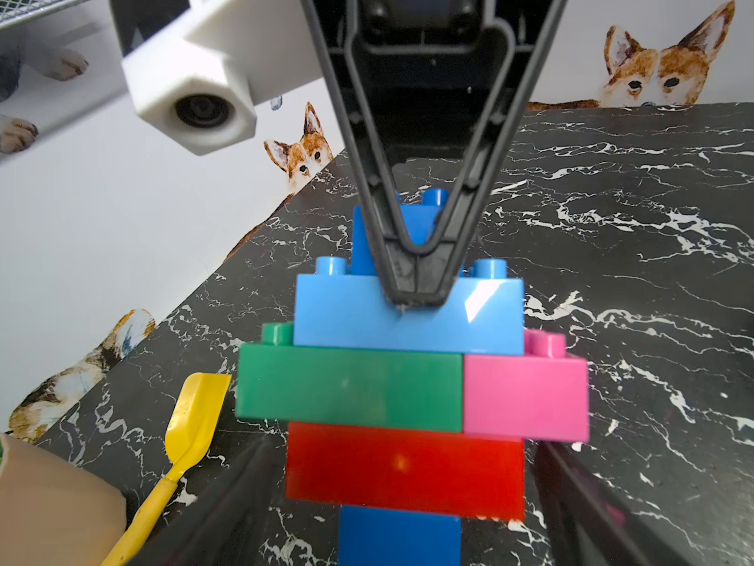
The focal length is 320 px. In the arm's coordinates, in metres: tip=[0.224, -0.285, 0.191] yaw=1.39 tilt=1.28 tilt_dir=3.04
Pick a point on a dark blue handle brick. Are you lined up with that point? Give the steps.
Dark blue handle brick: pixel (401, 534)
Going straight down, the gripper lands at: (408, 455)
Offset right in the picture ~ -0.003 m
Offset up in the picture ~ -0.017 m
Picture right, in the arm's axes = (cos(yaw), sin(yaw)) = (cos(1.39), sin(1.39)) = (0.180, 0.984)
Picture up, in the arm's axes = (-sin(yaw), cos(yaw)) = (-0.984, 0.180)
Move = offset right * picture right + offset up * picture up = -0.003 * (0.180, 0.984) + (-0.017) * (-0.984, 0.180) = (0.016, -0.006) m
Target = tip + move = (0.224, -0.285) + (0.016, -0.006) = (0.240, -0.291) m
Distance to move = sqrt(0.016**2 + (-0.006)**2) = 0.017 m
Lined up (within 0.02 m)? 0.017 < 0.02, so yes
